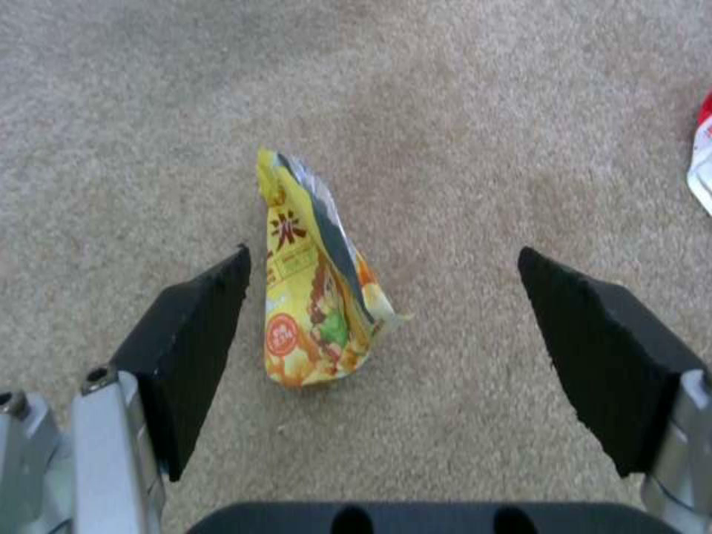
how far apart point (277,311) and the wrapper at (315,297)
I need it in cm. Around 2.0 cm.
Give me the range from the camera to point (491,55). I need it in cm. I'd say 27.2 cm.
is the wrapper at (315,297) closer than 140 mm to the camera No.
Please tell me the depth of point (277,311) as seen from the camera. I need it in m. It's about 0.179 m away.
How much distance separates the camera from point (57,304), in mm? Approximately 186 mm.
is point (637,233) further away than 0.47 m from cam No.
